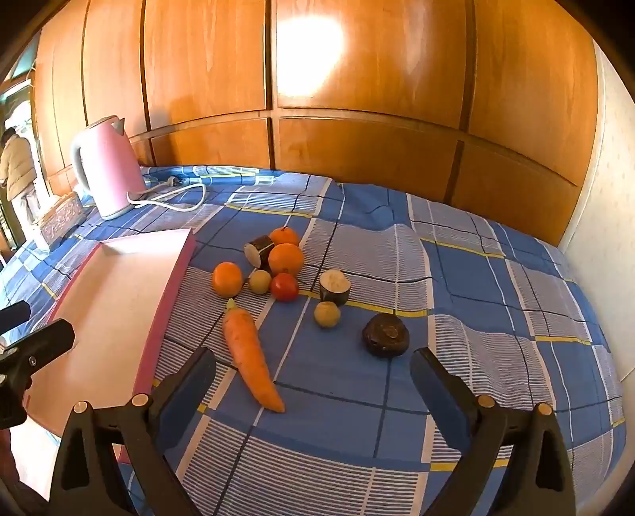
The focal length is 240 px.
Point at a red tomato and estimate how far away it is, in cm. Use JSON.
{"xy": [283, 287], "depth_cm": 25.0}
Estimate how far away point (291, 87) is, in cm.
37.8
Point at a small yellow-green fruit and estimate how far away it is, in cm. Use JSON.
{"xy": [327, 312], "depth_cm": 22.6}
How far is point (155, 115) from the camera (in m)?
0.449
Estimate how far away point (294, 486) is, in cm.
12.4
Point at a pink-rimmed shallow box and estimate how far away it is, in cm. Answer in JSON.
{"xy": [118, 301], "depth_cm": 23.9}
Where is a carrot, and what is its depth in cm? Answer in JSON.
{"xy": [239, 326], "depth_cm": 20.1}
